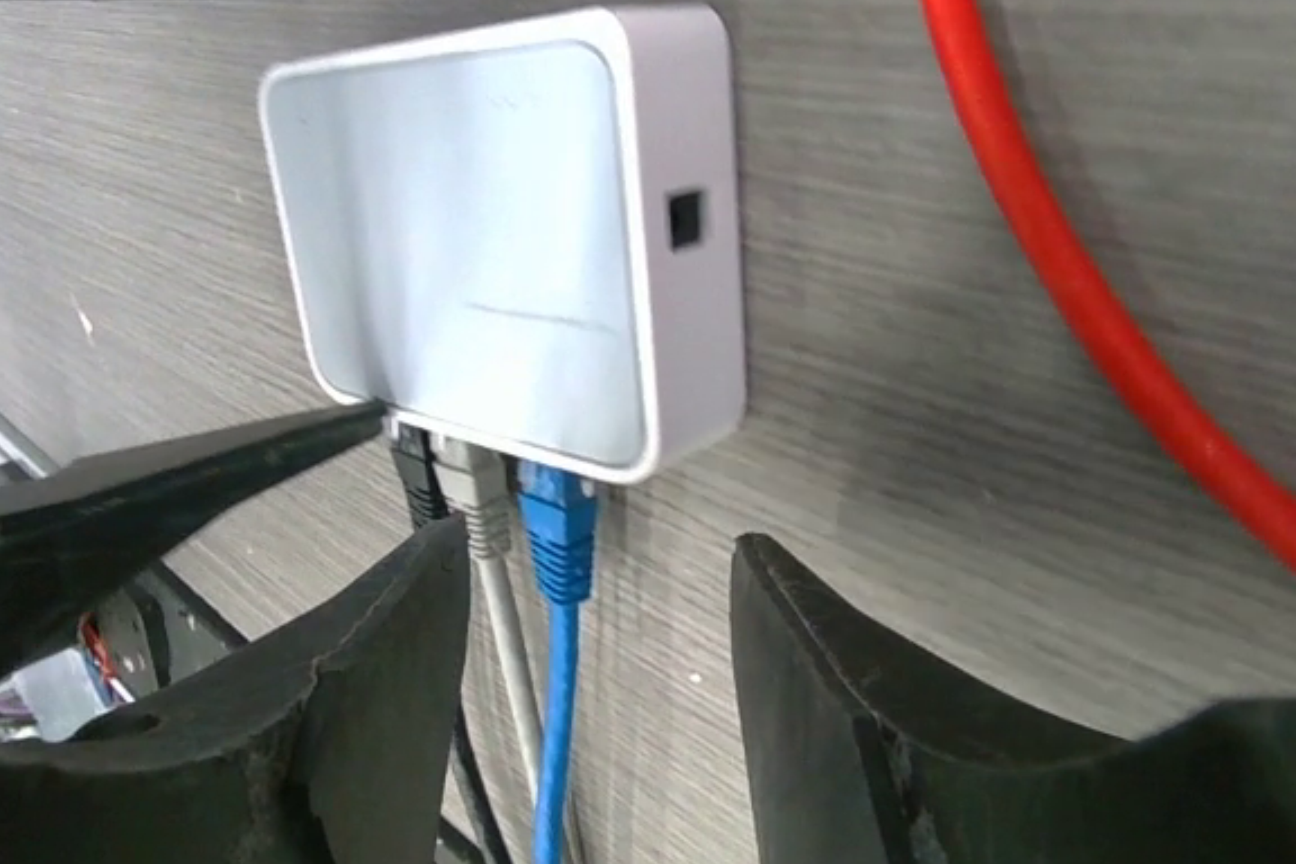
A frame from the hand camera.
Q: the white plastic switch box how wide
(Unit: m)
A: about 0.069m
